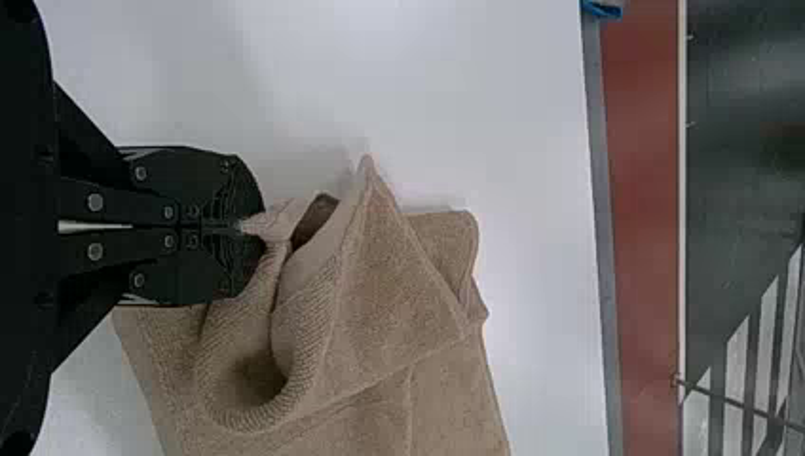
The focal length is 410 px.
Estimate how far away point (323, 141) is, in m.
0.283
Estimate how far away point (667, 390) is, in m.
2.918
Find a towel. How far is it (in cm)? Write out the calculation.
Pixel: (348, 348)
Edges: (125, 350), (478, 300)
Size in the image = √((478 − 125)² + (350 − 300)²) = 357 px
Physical size ≈ 27.2 cm
Distance from the camera = focal length × physical size / size in the image = 410 × 27.2 / 357 = 31.2 cm
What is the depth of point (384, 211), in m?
0.293
